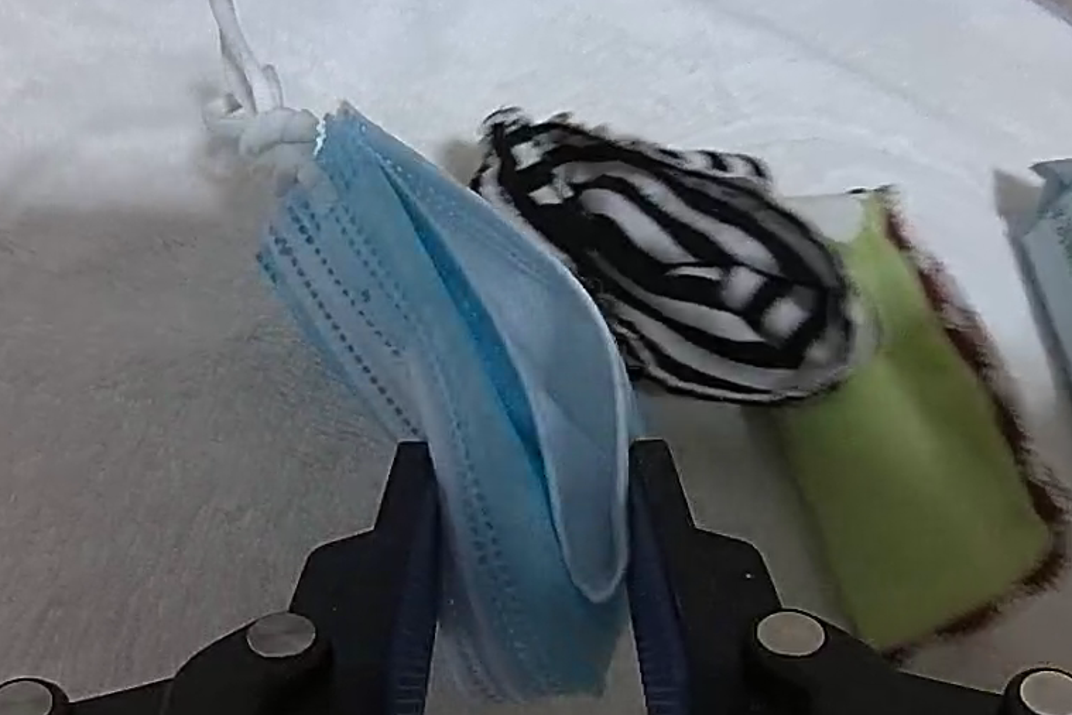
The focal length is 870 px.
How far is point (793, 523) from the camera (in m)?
0.177
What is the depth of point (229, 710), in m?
0.066
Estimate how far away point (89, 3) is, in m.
0.207
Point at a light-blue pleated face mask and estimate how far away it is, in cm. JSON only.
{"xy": [437, 305], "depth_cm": 11.2}
